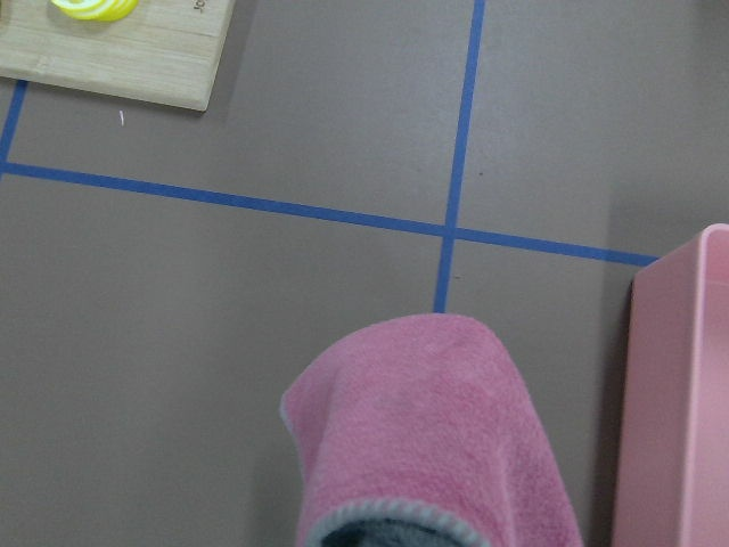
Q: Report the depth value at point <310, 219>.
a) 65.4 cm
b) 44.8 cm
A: b
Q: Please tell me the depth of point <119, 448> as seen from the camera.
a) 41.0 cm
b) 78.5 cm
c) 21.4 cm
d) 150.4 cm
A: a
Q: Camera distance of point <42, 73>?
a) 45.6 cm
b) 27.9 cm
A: a
